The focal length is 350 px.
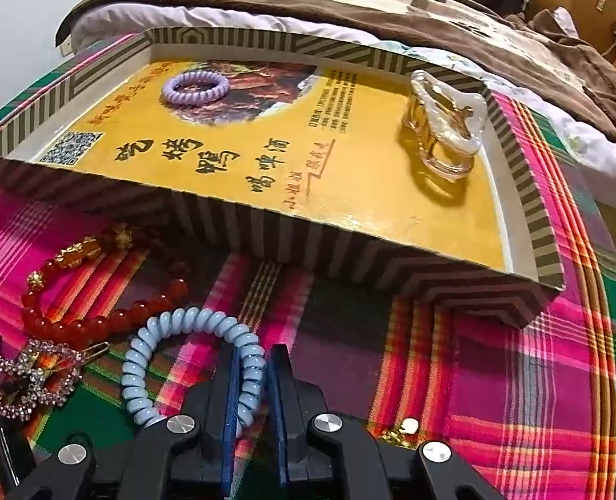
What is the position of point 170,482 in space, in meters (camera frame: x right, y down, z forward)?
(-0.026, 0.046, 0.054)

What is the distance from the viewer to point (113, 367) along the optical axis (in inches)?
4.52

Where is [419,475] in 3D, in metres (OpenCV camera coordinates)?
(0.026, 0.047, 0.062)

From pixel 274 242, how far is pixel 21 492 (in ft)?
0.399

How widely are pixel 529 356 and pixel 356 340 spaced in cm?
9.1

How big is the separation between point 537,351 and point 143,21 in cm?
82.1

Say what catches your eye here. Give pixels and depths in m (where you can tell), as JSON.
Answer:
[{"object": "red bead bracelet", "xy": [91, 306]}, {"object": "plaid cloth", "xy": [509, 398], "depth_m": 0.126}, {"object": "striped box lid", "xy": [367, 261], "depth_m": 0.137}, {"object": "rhinestone hair clip", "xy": [35, 381], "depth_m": 0.094}, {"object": "pale blue coil band", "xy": [189, 357]}, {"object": "purple coil band", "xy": [195, 87]}]

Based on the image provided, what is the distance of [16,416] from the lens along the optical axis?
0.086m

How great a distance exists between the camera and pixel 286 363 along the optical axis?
10.1 centimetres

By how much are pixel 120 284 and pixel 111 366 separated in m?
0.039

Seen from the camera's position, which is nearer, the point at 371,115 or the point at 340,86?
the point at 371,115

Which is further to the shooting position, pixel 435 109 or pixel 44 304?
pixel 435 109

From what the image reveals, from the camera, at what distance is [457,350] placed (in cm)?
13.9

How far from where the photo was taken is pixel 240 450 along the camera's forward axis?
104mm

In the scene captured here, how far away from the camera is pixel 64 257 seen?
0.136m

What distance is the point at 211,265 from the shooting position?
0.151 meters

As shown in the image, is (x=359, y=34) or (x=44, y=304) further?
(x=359, y=34)

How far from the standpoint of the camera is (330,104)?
24.8cm
